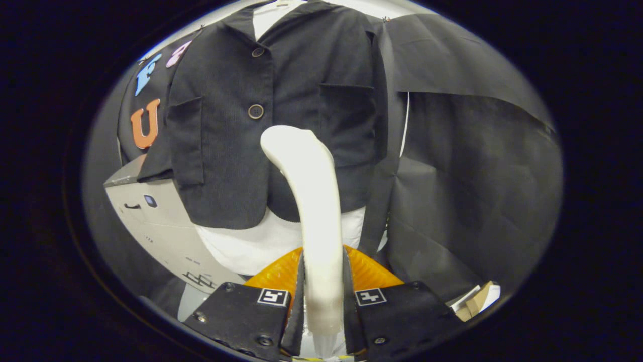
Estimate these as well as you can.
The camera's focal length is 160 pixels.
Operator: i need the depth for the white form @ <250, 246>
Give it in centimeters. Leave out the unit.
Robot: 22.9
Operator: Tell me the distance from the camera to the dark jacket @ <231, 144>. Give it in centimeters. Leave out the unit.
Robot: 15.8
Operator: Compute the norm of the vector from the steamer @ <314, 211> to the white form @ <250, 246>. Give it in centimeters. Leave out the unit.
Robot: 18.8
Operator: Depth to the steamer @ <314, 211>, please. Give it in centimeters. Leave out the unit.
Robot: 11.6
